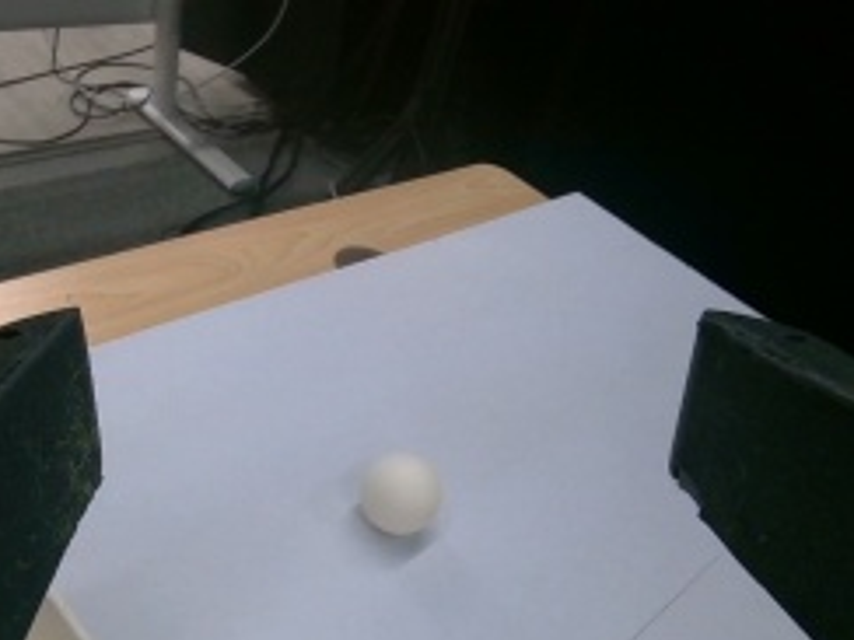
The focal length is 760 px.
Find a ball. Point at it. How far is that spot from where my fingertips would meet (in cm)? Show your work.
Where the fingertips would meet: at (372, 386), depth: about 10.8 cm
Ball: at (404, 491), depth: about 36.1 cm
Ahead = object depth - fingertip depth = 36.1 - 10.8 = 25.3 cm
Right of the fingertips: about 2.6 cm
Down from the fingertips: about 3.9 cm
Total distance = sqrt(ahead^2 + right^2 + down^2) = sqrt(25.3^2 + 2.6^2 + 3.9^2) = 25.7 cm
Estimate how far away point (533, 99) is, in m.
1.539
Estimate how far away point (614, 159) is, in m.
1.430
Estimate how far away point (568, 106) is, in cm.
148.2
